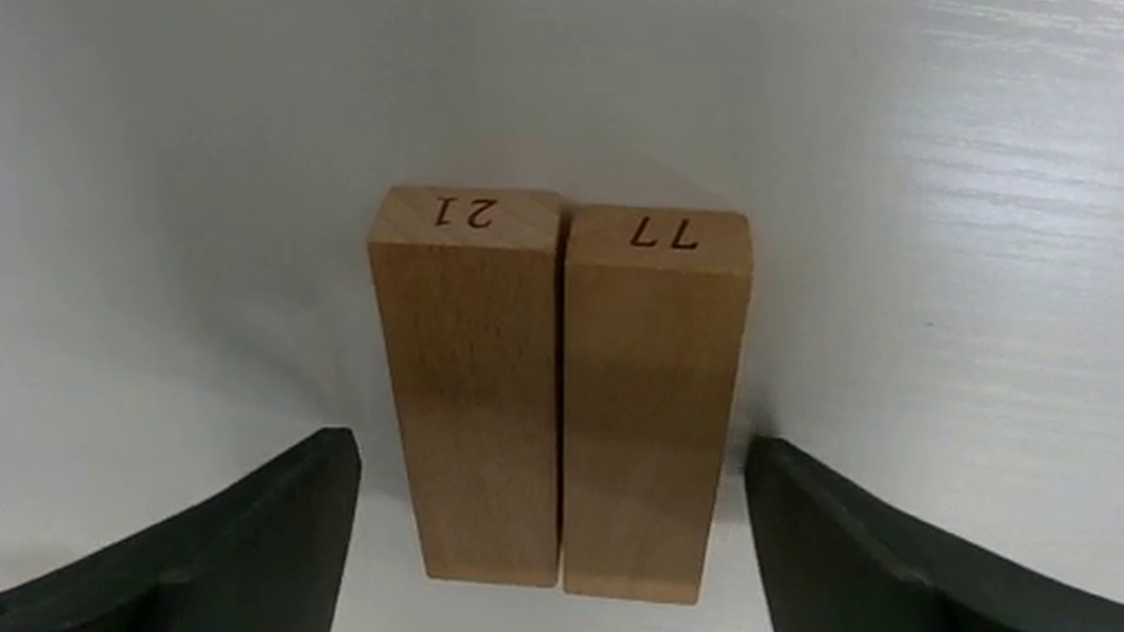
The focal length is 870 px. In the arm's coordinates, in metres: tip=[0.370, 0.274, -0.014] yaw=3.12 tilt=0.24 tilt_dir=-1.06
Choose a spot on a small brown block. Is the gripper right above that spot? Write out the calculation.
Small brown block: at (657, 278)
Where the gripper would land: (546, 449)
Offset right in the picture ≈ 0.016 m
Offset up in the picture ≈ 0.044 m
Picture right, in the arm's axes = (cos(yaw), sin(yaw)) = (cos(3.12), sin(3.12)) = (-1.000, 0.022)
Picture up, in the arm's axes = (-sin(yaw), cos(yaw)) = (-0.022, -1.000)
Move = offset right × picture right + offset up × picture up = 0.016 × (-1.000, 0.022) + 0.044 × (-0.022, -1.000) = (-0.017, -0.044) m
New position = tip + move = (0.370, 0.274) + (-0.017, -0.044) = (0.353, 0.230) m
Length of the move = √((-0.017)² + (-0.044)²) = 0.047 m
Lined up (within 0.02 m)? 0.047 ≥ 0.02, so no
